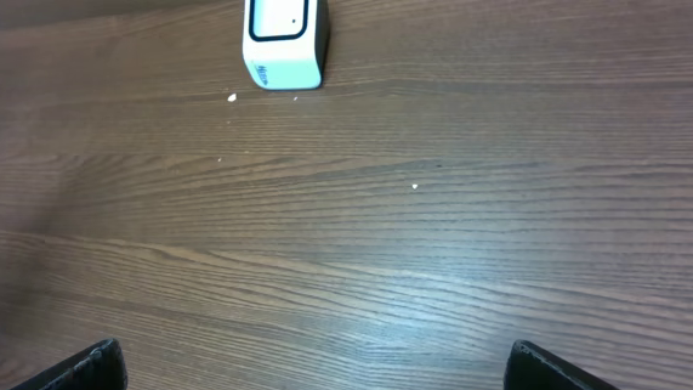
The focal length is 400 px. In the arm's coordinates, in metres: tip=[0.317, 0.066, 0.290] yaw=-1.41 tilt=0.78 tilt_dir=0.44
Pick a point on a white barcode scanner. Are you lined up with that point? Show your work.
White barcode scanner: at (285, 23)
Going straight down, the gripper lands at: (397, 349)
Error right in the picture ≈ -0.099 m
Error up in the picture ≈ 0.345 m
Picture right, in the arm's axes = (cos(yaw), sin(yaw)) = (cos(-1.41), sin(-1.41)) = (0.160, -0.987)
Picture up, in the arm's axes = (-sin(yaw), cos(yaw)) = (0.987, 0.160)
Move = error right × picture right + error up × picture up = -0.099 × (0.160, -0.987) + 0.345 × (0.987, 0.160) = (0.325, 0.153) m
Target = tip + move = (0.317, 0.066) + (0.325, 0.153) = (0.642, 0.219) m
Distance to move = √(0.325² + 0.153²) = 0.359 m
Lined up (within 0.02 m)? 0.359 ≥ 0.02, so no
